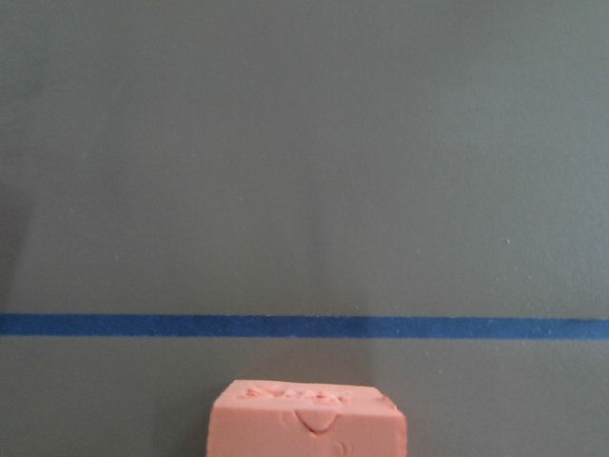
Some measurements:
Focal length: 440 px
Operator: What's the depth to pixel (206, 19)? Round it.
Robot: 22 centimeters
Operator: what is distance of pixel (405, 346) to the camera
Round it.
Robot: 20 centimeters
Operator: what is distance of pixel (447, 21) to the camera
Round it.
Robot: 23 centimeters
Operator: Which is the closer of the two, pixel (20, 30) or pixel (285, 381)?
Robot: pixel (285, 381)
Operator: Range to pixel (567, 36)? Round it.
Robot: 23 centimeters
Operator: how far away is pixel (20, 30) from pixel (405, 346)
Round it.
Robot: 24 centimeters
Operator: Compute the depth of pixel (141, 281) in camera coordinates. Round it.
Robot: 20 centimeters
